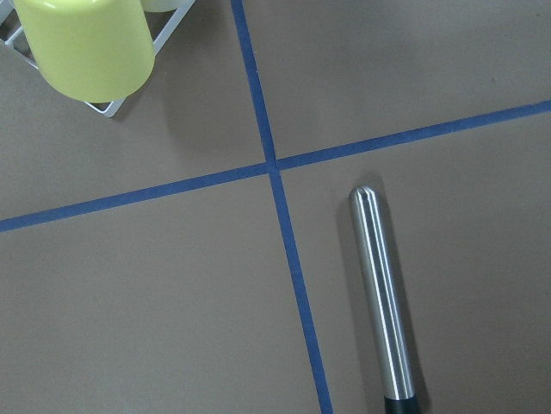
**distance camera pixel (218,186)
(Unit: cm)**
Around 34.7 cm.

**What is the distance between the camera and pixel (306,327)? (Unit: cm)**
Around 34.5 cm.

**Compute the depth of pixel (274,129) in camera coordinates. (Unit: cm)**
Around 34.9 cm.

**How far into the scene is pixel (196,330), counting from the camera? (Unit: cm)**
Around 34.4 cm.

